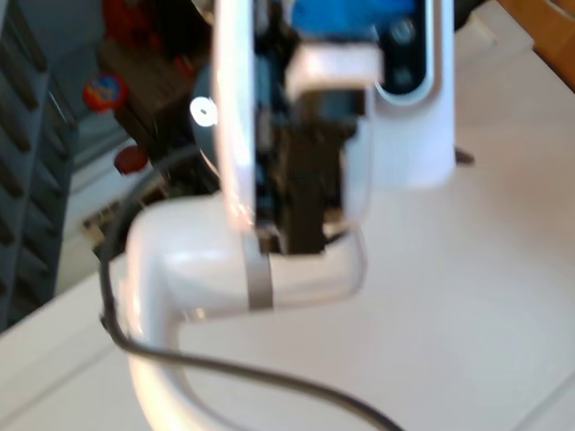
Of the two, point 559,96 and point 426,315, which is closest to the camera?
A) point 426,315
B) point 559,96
A
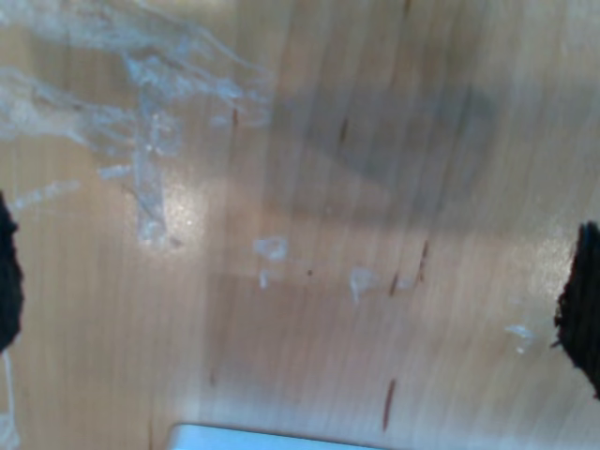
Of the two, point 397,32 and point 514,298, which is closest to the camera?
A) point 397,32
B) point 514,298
A
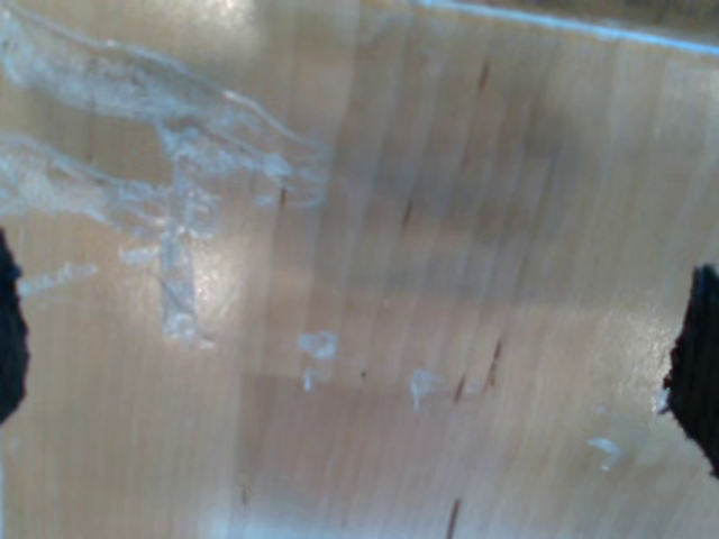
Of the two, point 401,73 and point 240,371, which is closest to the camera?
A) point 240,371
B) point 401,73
B
